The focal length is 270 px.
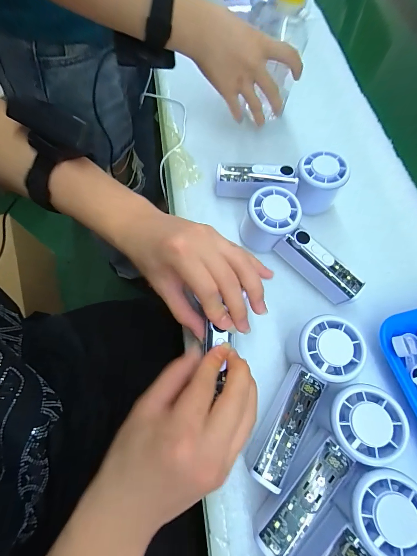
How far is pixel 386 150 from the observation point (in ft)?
1.316

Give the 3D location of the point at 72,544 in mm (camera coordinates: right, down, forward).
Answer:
(-96, 188, 192)

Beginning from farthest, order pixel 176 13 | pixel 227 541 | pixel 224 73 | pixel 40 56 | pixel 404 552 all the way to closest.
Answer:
1. pixel 40 56
2. pixel 224 73
3. pixel 176 13
4. pixel 227 541
5. pixel 404 552

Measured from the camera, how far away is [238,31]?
0.293m

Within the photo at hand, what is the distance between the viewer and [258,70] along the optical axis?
323 mm

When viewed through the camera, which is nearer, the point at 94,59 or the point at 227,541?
the point at 227,541

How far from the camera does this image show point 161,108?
0.436m

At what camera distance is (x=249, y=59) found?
310mm

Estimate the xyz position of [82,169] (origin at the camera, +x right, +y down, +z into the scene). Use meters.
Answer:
(-0.128, -0.111, 0.277)

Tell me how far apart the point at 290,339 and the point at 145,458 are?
18.3 centimetres

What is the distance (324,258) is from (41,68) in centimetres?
44.4

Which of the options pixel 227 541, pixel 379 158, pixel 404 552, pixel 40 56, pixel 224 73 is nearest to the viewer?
pixel 404 552

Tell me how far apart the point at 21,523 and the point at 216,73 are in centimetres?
51.3

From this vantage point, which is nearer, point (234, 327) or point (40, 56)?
point (234, 327)

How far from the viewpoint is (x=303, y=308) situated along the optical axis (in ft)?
1.012

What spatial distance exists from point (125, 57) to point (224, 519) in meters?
0.490

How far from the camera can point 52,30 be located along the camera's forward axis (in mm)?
331

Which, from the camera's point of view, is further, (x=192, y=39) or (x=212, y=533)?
(x=192, y=39)

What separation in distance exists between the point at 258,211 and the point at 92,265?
1.076 metres

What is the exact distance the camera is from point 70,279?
1181 millimetres

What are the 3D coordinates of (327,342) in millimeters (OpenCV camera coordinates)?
(105, 57, 241)

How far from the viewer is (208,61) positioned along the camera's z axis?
312mm

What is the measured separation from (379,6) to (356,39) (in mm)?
142
